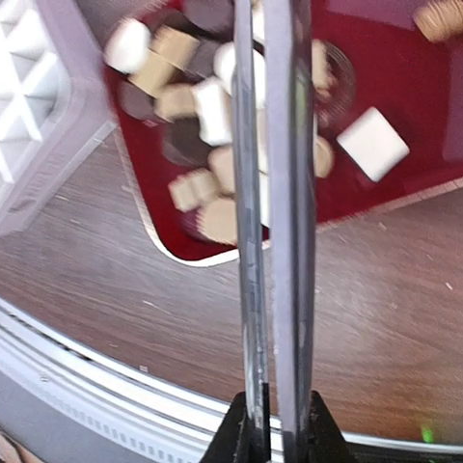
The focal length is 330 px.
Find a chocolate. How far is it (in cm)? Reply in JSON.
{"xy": [185, 149], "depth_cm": 17.6}
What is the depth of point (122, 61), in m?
0.174
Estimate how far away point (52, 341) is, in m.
0.268
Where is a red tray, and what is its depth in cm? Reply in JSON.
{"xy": [451, 96], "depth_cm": 16.3}
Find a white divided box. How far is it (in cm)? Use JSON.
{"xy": [8, 98], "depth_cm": 19.4}
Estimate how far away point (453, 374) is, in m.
0.202
